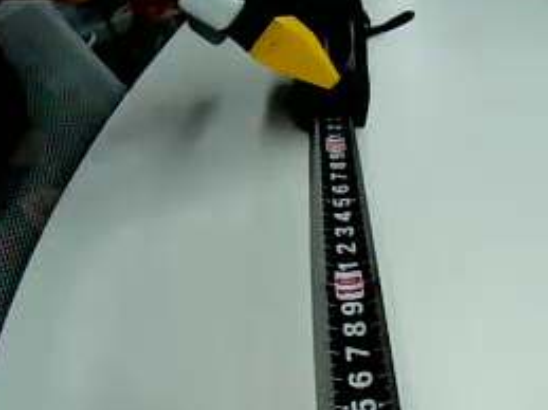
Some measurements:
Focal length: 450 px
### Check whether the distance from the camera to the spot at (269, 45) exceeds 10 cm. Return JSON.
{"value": true}

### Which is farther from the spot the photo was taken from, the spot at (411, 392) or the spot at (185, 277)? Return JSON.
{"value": "spot at (185, 277)"}

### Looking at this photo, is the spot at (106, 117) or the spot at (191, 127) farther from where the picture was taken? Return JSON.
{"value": "spot at (106, 117)"}

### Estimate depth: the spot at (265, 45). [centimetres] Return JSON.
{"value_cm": 23.4}

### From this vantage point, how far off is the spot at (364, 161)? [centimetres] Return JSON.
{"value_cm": 24.4}

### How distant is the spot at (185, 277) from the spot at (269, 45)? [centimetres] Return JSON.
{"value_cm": 12.8}

